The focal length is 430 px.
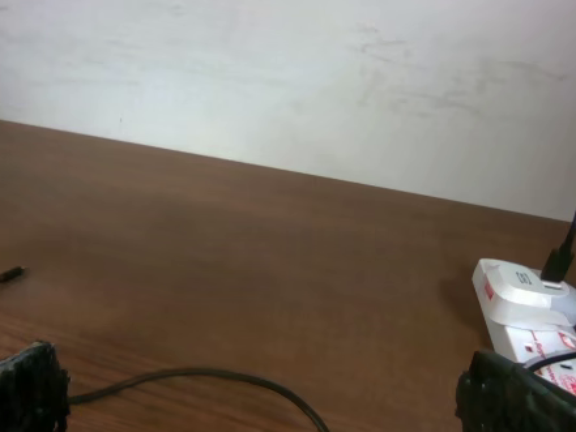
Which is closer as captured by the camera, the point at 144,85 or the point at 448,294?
the point at 448,294

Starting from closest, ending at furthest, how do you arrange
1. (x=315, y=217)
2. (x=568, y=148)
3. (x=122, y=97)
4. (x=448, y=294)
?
(x=448, y=294) < (x=315, y=217) < (x=568, y=148) < (x=122, y=97)

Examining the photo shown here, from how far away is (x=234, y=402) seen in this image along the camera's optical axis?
11.13 inches

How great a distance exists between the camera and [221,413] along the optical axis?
0.274m

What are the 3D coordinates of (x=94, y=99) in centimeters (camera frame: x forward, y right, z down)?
(62.9, -29.5, -17.7)

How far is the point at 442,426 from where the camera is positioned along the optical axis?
0.955ft

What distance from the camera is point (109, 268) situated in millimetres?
385

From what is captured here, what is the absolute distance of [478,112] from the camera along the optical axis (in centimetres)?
56.3

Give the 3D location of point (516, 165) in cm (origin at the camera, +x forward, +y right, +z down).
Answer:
(58.7, 30.9, -6.9)

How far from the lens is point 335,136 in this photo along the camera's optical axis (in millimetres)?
604

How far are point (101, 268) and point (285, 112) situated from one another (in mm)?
335

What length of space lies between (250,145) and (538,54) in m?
0.386

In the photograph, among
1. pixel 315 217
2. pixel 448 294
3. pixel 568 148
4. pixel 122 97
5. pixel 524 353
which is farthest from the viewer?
pixel 122 97

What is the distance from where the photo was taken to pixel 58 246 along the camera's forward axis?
1.326 ft

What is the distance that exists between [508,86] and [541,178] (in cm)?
13.7

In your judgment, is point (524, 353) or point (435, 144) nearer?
point (524, 353)

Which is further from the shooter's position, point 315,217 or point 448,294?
point 315,217

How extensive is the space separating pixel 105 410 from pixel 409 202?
0.458 metres

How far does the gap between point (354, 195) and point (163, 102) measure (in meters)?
0.309

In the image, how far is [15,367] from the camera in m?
0.076

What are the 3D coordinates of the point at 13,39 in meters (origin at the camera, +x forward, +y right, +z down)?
(0.603, -0.408, -0.263)

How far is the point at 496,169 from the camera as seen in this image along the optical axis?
59.3 centimetres

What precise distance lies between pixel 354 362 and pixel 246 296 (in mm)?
108
